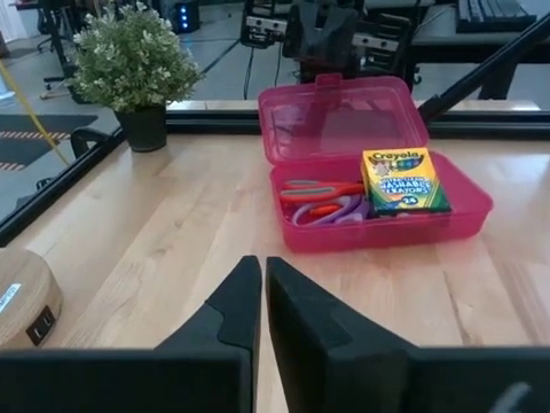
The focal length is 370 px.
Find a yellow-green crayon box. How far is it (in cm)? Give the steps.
Pixel: (403, 188)
Edge pixels: (364, 183), (438, 179)
Size in the image = sqrt((438 - 364)**2 + (183 - 179)**2) = 74 px
Actual size ~ 7.5 cm
Distance = focal length * actual size / size in the image = 370 * 7.5 / 74 = 37.5 cm
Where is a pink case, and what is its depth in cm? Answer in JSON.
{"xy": [332, 118], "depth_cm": 52.4}
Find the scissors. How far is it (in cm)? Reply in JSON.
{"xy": [304, 191], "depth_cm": 43.3}
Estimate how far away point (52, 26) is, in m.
3.864
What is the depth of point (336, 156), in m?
0.480
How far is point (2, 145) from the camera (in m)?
3.200
